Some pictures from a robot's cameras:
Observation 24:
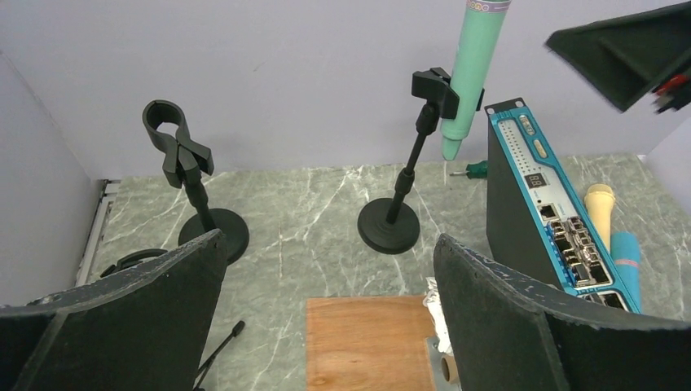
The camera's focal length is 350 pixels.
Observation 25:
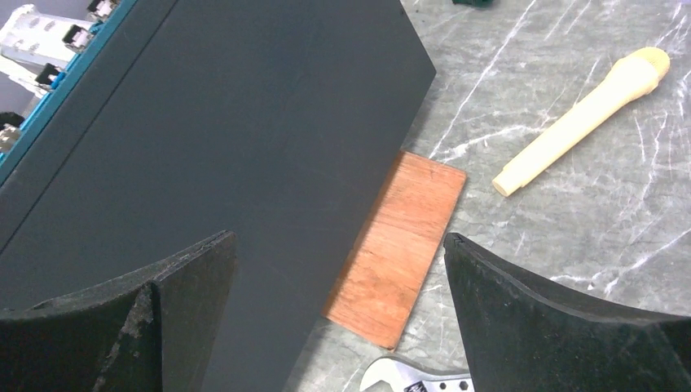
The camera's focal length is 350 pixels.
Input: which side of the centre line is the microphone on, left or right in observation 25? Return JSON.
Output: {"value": "right"}
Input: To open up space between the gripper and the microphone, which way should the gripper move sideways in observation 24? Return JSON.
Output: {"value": "left"}
